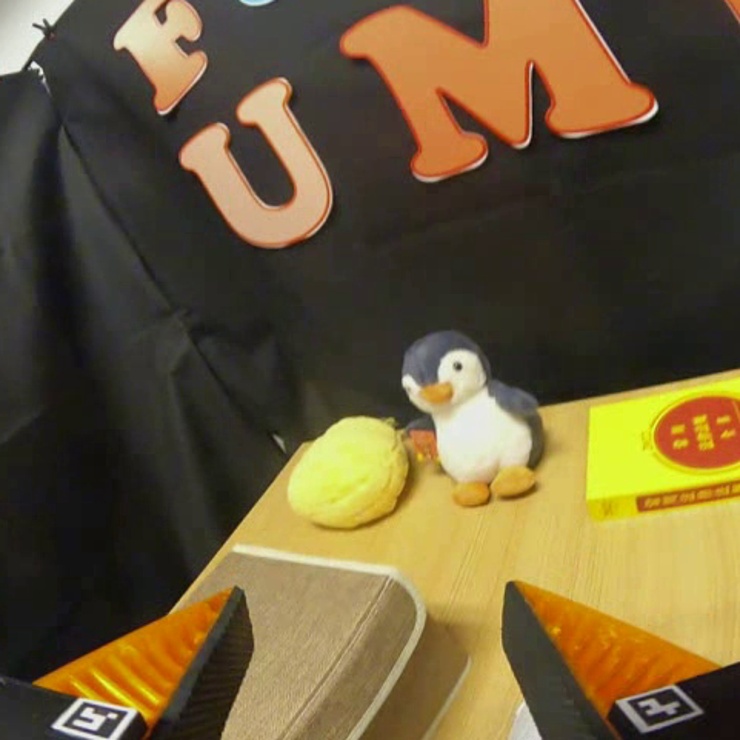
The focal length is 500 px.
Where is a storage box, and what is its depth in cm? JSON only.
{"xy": [306, 676], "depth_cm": 25.9}
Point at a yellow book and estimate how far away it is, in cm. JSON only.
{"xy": [703, 442], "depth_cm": 43.6}
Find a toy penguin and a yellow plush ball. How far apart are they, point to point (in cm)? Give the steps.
Toy penguin: at (479, 422), depth: about 55.6 cm
Yellow plush ball: at (348, 473), depth: about 60.4 cm
Gap across the image: about 16.6 cm
Depth gap = 60.4 - 55.6 = 4.8 cm
Straight-line distance = sqrt(gap across the image^2 + depth gap^2) = sqrt(16.6^2 + 4.8^2) = 17.3 cm
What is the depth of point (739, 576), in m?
0.32
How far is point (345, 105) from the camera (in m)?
0.64
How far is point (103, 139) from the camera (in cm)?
87.1
